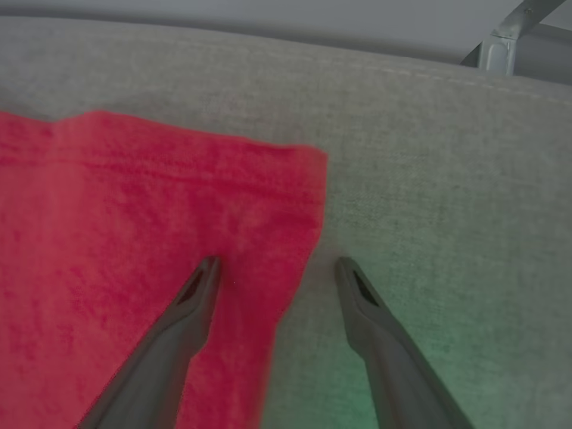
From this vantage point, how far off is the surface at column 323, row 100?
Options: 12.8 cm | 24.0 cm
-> 12.8 cm
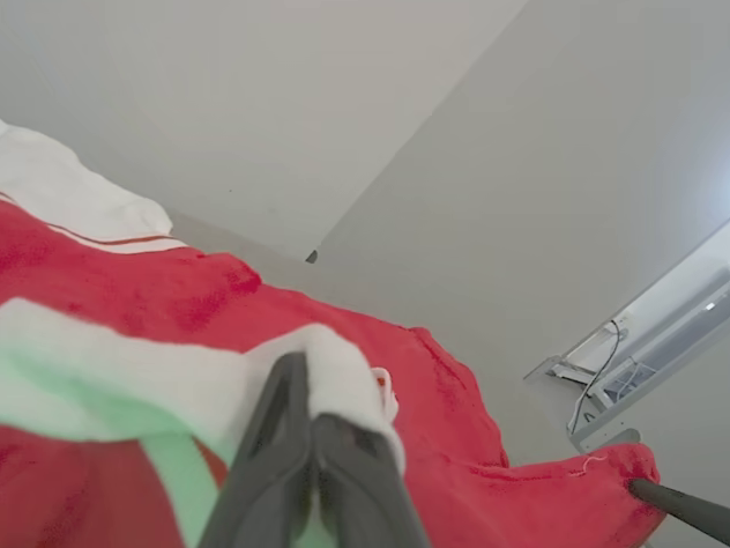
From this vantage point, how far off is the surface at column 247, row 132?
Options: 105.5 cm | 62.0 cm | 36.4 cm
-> 62.0 cm
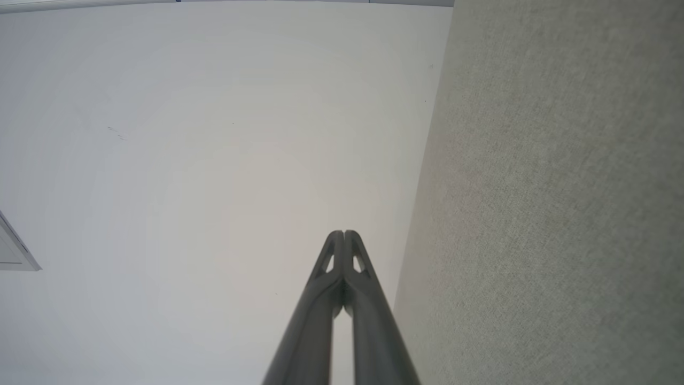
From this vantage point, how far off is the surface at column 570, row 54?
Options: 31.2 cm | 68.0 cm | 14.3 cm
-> 14.3 cm
